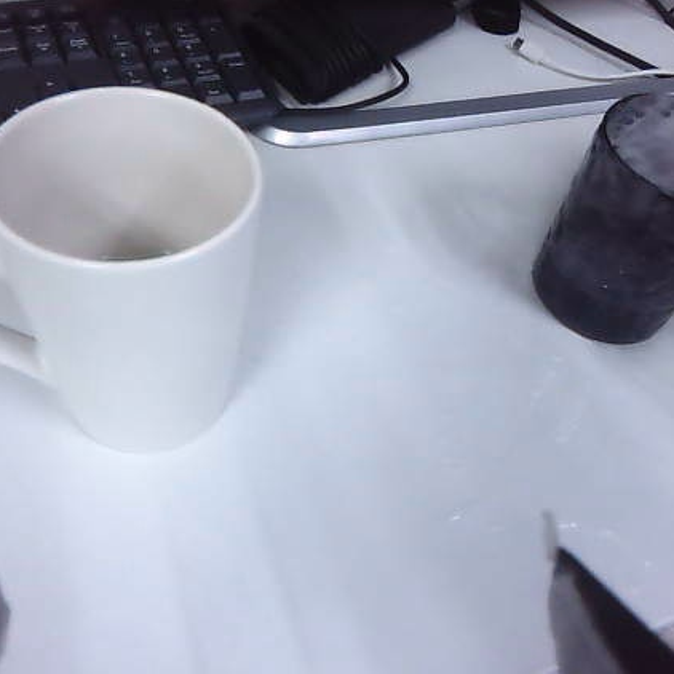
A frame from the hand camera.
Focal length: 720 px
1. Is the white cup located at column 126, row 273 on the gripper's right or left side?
Hmm, left.
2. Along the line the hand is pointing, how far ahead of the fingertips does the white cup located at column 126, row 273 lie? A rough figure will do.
About 11 cm along the axis.
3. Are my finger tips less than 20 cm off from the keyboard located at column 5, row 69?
No
